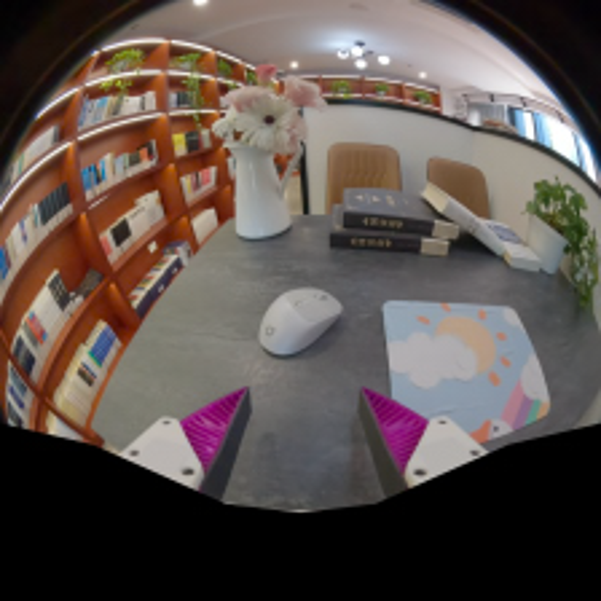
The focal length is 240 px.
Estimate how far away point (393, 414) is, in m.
0.11
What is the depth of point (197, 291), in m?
0.36
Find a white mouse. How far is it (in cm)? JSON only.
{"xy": [296, 320], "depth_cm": 25.1}
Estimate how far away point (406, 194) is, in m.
0.48
